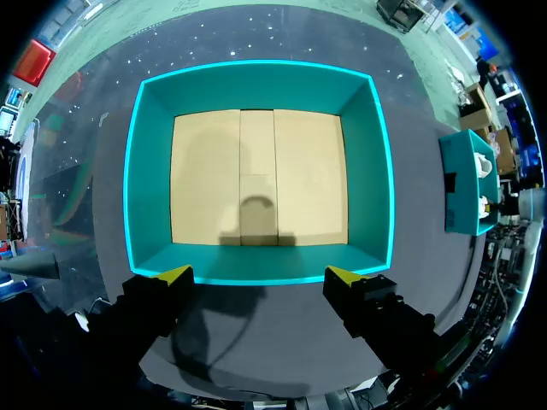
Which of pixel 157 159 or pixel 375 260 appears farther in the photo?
pixel 157 159

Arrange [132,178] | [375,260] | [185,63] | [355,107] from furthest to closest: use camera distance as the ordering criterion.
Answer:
1. [185,63]
2. [355,107]
3. [375,260]
4. [132,178]

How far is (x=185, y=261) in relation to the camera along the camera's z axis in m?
0.24

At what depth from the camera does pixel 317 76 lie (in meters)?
0.22

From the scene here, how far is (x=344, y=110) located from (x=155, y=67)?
0.50m

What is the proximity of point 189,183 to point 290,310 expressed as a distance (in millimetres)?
338

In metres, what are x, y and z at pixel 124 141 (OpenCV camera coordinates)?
(-0.350, -0.155, 0.322)

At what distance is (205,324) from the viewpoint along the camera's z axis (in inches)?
13.27

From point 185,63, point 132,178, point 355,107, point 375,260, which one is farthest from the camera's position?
point 185,63

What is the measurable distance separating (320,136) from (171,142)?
0.30 metres

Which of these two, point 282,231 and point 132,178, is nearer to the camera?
point 132,178

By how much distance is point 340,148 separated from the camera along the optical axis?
33.7 centimetres

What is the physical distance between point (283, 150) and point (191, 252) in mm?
249

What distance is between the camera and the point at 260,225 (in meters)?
0.33

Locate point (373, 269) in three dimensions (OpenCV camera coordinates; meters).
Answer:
(0.144, 0.089, 0.204)

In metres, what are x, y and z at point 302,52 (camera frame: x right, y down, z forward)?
(0.090, -0.381, 0.328)

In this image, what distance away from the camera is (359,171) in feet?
0.95

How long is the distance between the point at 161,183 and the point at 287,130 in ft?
0.85

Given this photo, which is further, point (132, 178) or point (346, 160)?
point (346, 160)

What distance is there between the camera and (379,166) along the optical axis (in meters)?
0.23

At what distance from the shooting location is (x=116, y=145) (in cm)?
32.1

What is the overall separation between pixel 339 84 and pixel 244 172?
0.766 ft

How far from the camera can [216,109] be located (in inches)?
12.55
